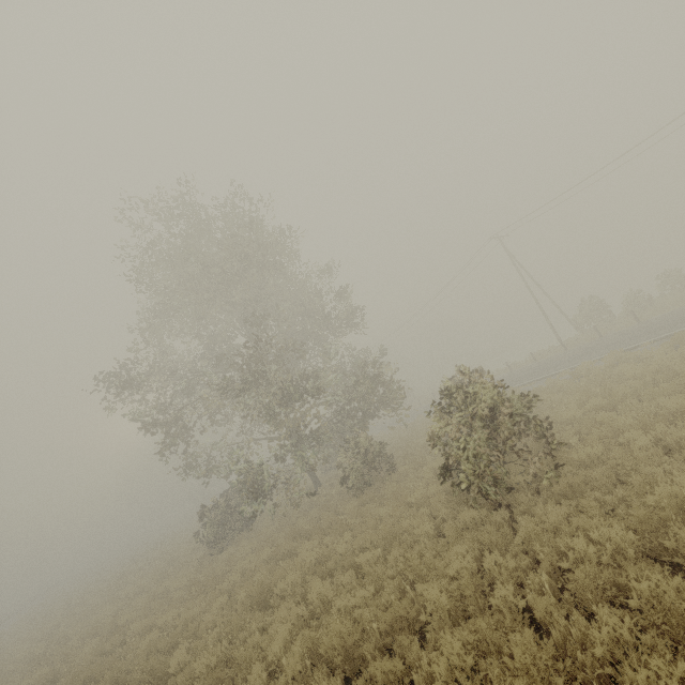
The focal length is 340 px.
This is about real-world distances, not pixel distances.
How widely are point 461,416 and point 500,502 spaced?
85.5 inches

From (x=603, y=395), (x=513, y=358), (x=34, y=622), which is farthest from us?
(x=513, y=358)

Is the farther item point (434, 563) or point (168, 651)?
point (168, 651)

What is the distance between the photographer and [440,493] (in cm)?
1049

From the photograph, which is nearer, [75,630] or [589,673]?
[589,673]

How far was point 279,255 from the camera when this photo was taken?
21391mm

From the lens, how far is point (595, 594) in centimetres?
454

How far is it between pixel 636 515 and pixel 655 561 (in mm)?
773

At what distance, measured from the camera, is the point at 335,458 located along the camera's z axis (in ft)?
82.4

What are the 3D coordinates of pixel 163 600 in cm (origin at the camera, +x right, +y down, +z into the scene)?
(-735, 1060, 1404)

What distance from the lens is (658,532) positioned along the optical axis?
4773 millimetres

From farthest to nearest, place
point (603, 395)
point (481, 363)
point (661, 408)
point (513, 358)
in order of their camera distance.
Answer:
point (481, 363) > point (513, 358) > point (603, 395) > point (661, 408)

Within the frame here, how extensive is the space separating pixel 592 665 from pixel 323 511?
12330 millimetres

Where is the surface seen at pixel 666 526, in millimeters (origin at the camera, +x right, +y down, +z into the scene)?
(4852, 2751, 5133)

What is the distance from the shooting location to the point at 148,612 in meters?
13.2

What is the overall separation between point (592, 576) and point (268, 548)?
11375 millimetres

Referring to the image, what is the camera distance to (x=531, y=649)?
3.81m

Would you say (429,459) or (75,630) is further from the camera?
(75,630)

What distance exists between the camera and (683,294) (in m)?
22.6

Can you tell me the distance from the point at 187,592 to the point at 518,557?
13842mm

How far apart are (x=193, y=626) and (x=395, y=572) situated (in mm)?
6342
